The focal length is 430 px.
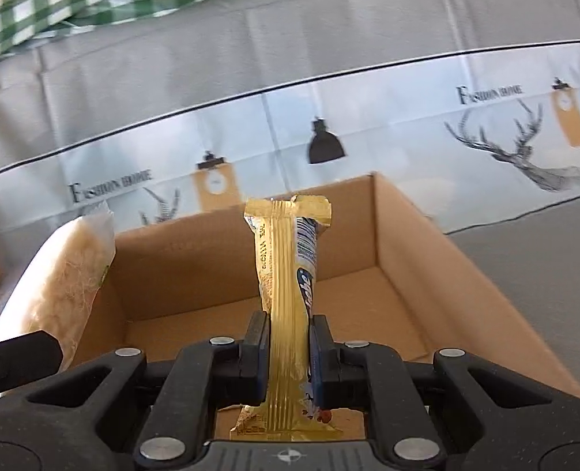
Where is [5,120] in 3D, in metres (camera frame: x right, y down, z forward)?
(-0.436, -0.172, 0.538)

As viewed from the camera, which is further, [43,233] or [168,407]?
[43,233]

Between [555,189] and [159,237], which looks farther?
[555,189]

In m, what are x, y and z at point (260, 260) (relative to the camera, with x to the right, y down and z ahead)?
(-0.011, 0.009, 0.157)

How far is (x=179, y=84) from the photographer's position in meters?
0.583

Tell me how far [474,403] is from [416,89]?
0.636m

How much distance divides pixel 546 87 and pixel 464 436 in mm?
765

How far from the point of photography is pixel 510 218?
1.663 feet

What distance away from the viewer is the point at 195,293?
419mm

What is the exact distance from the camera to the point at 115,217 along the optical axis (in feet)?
2.015

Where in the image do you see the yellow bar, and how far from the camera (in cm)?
[286,291], 14.5 cm

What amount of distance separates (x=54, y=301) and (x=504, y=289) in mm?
398

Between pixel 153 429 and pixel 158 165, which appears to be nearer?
pixel 153 429

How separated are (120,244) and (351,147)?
384mm

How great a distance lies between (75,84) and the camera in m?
0.555

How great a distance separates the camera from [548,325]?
342 mm

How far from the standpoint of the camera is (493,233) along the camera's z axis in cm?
48.7

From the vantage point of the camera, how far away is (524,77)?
0.629 metres
